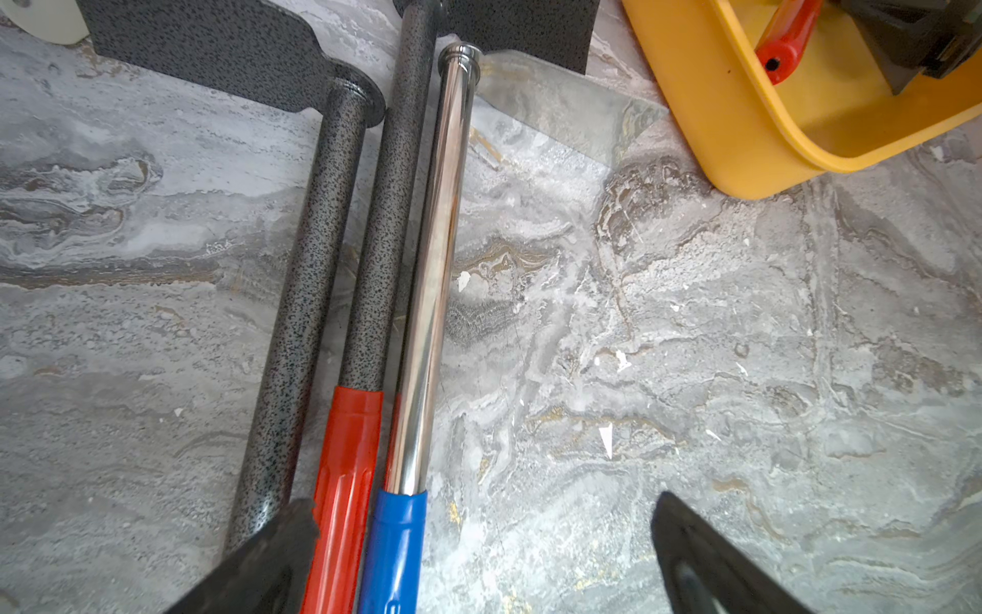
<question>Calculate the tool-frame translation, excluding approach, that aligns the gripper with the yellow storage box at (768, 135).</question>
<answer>Right: 17.5 cm and up: 8.4 cm.</answer>
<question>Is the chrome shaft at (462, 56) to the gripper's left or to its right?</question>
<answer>Left.</answer>
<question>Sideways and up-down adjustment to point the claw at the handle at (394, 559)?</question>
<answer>Left: 4.0 cm and down: 7.5 cm.</answer>
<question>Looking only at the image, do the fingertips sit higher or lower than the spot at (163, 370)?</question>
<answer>Lower.</answer>
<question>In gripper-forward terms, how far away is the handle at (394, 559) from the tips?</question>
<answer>3.0 cm.</answer>
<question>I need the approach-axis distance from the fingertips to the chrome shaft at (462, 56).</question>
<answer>19.1 cm.</answer>
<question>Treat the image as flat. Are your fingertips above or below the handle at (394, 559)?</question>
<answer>Above.</answer>
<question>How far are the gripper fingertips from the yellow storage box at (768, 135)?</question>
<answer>25.8 cm.</answer>
